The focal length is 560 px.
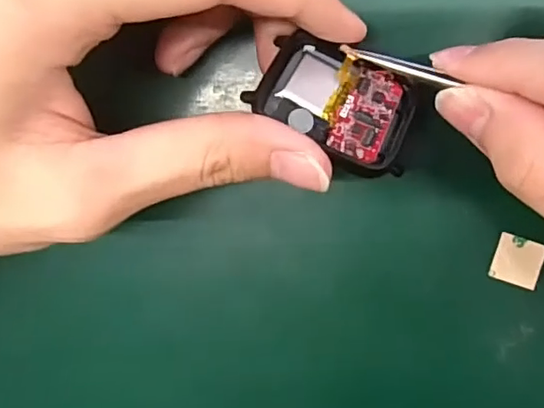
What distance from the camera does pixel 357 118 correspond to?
6.20 inches

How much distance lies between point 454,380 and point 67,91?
0.484 ft

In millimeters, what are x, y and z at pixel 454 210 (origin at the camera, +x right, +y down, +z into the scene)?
(60, 2, 181)

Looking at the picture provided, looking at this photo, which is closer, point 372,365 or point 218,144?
point 218,144

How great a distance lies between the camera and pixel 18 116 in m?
0.136

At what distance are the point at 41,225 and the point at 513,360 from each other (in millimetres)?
149

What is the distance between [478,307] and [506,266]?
1.6cm

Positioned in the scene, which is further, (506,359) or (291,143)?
(506,359)

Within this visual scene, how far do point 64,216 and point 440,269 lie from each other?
0.114 metres

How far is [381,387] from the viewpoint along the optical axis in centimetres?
19.2

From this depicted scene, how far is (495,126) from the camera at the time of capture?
0.452 ft

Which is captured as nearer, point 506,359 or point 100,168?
point 100,168

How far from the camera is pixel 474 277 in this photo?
0.602ft

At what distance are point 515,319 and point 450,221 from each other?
39mm

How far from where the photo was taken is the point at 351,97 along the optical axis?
0.159m

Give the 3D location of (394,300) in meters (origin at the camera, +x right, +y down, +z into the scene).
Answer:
(0.041, 0.031, 0.188)

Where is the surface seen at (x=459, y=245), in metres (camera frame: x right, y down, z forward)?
(0.062, 0.013, 0.182)

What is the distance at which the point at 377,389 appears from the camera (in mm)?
192

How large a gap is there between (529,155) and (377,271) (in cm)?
7.3

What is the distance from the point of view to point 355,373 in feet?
0.635

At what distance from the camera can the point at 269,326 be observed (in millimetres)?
200
